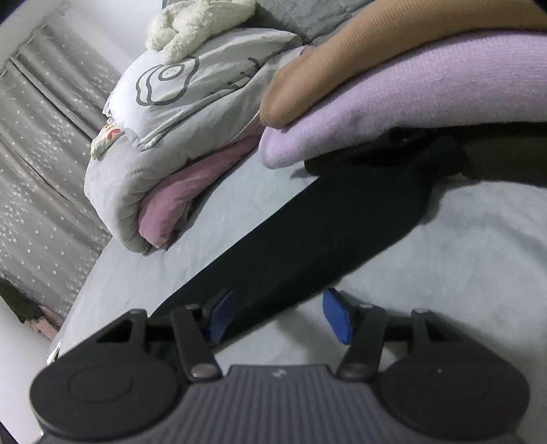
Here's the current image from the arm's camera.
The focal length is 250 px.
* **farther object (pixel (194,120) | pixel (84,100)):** pixel (84,100)
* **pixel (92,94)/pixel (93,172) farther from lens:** pixel (92,94)
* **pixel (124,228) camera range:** 431 mm
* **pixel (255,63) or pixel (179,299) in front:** pixel (179,299)
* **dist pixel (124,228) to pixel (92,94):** 2194 mm
